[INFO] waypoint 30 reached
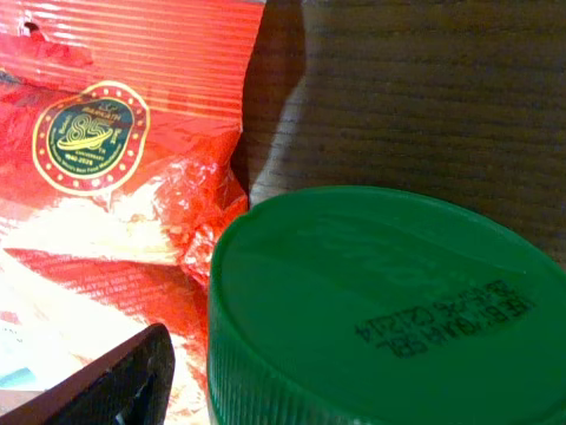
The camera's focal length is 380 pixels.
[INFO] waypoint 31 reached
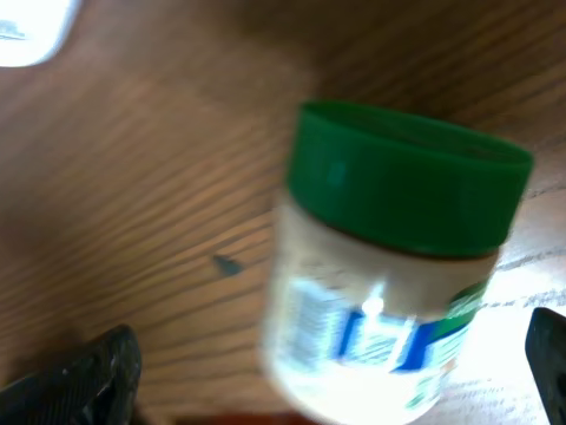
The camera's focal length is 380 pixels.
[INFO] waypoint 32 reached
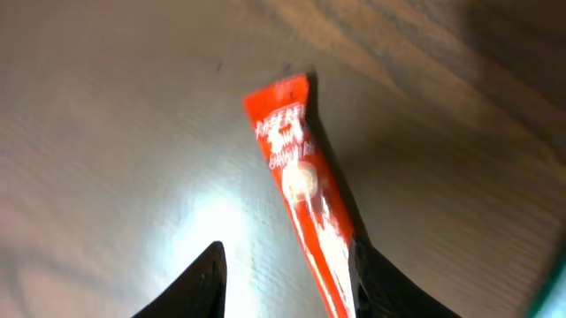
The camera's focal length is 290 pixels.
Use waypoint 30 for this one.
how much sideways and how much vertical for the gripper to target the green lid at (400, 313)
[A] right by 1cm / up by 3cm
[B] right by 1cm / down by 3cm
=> A
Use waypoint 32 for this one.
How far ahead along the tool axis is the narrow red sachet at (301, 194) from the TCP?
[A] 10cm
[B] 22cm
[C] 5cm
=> C
